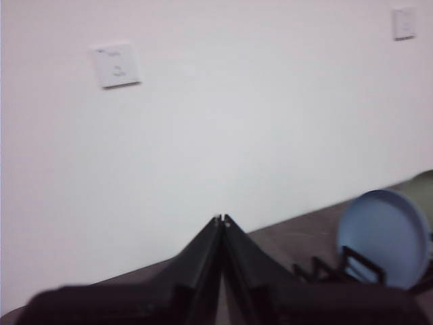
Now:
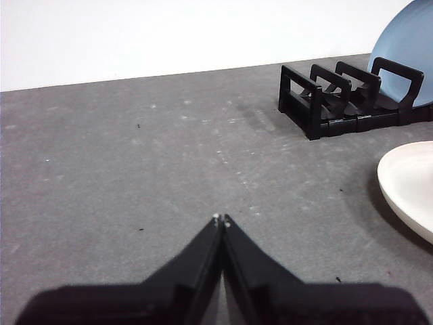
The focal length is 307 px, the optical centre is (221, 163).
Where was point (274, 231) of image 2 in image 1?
out of view
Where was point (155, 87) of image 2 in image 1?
hidden
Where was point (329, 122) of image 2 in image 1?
out of view
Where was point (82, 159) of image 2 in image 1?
out of view
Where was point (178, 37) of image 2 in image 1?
[172, 228]
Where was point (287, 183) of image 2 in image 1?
out of view
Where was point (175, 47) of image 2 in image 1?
[170, 236]
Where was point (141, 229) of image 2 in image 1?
out of view
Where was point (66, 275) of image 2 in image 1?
out of view
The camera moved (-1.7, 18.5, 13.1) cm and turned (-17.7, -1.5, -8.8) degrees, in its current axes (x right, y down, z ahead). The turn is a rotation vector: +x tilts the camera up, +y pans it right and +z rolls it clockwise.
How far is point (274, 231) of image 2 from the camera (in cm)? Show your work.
In image 1: out of view, so can't triangulate
Depth by eye: about 29.5 cm
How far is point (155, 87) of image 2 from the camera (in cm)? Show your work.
In image 1: hidden, so can't triangulate
Depth by eye: about 66.2 cm
